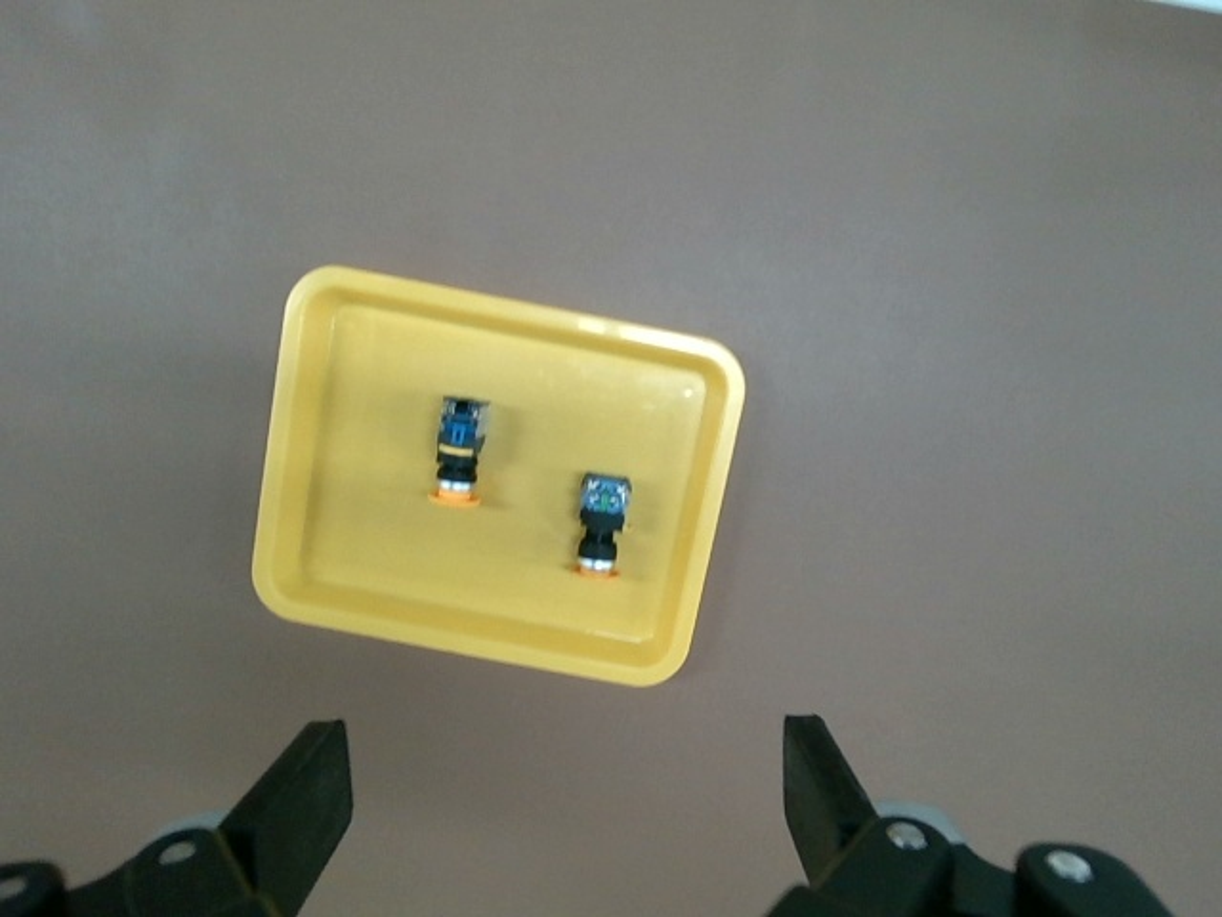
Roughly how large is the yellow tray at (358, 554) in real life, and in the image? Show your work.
True span ~ 33.1 cm
Edge pixels: (270, 435), (714, 521)
Span in pixels = sqrt((714 - 270)**2 + (521 - 435)**2) = 452 px
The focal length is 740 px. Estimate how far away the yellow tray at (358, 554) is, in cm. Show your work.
Distance = focal length * true span / span in pixels = 740 * 33.1 / 452 = 54.2 cm
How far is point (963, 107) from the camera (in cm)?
52.4
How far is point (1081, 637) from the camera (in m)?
0.58
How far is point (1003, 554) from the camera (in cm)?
56.8
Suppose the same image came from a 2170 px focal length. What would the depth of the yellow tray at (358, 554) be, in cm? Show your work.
Distance = focal length * true span / span in pixels = 2170 * 33.1 / 452 = 158.9 cm
